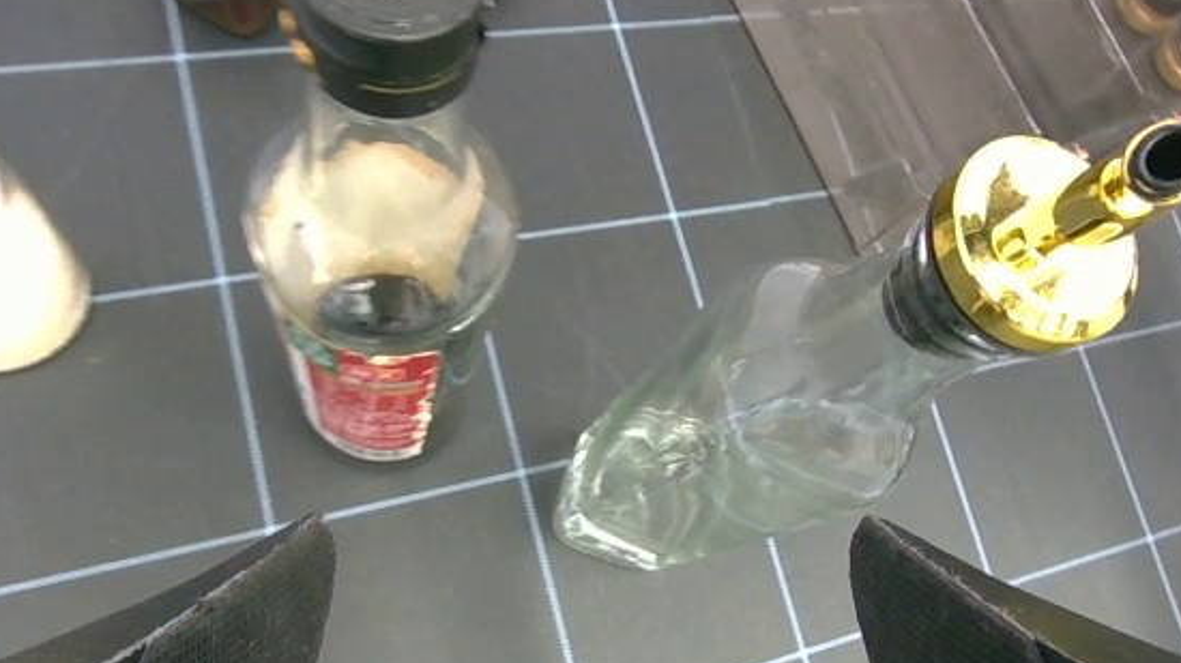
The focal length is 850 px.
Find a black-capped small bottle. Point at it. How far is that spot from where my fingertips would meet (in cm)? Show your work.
Where the fingertips would meet: pixel (590, 541), depth ≈ 14.9 cm
Black-capped small bottle: pixel (381, 213), depth ≈ 17.4 cm
Ahead = object depth - fingertip depth = 17.4 - 14.9 = 2.5 cm
Right of the fingertips ≈ -4.4 cm
Down from the fingertips ≈ -6.5 cm
Distance = sqrt(ahead^2 + right^2 + down^2) = sqrt(2.5^2 + (-4.4)^2 + (-6.5)^2) = 8.2 cm
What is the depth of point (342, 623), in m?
0.334
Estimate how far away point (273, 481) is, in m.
0.340
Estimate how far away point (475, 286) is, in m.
0.202
